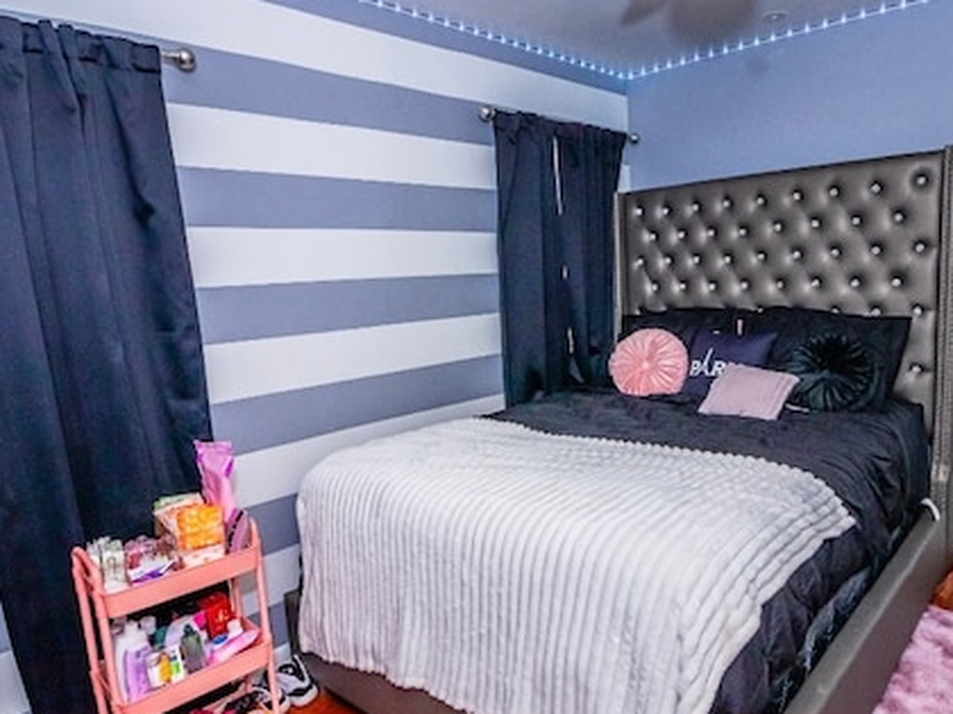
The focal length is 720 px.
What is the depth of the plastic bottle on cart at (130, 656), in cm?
174.4
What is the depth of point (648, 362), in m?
3.021
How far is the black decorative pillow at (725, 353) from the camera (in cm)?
291.2
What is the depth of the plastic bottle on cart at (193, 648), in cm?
185.4
